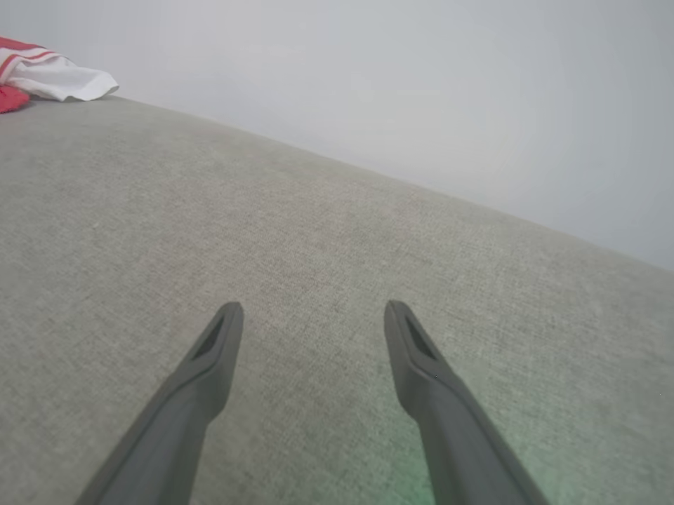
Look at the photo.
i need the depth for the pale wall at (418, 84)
It's about 363 millimetres away.

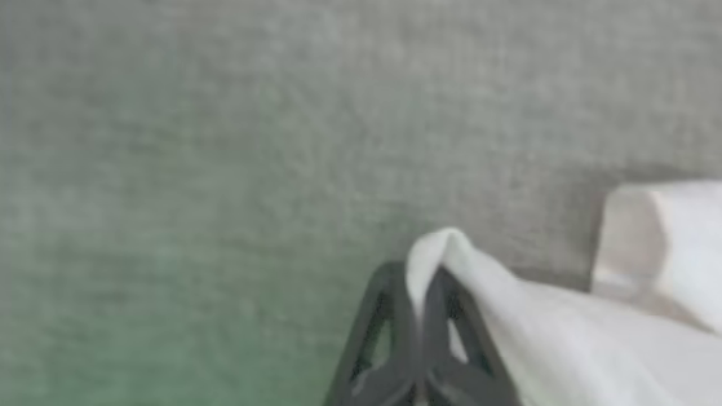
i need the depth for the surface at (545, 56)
It's about 126 millimetres away.

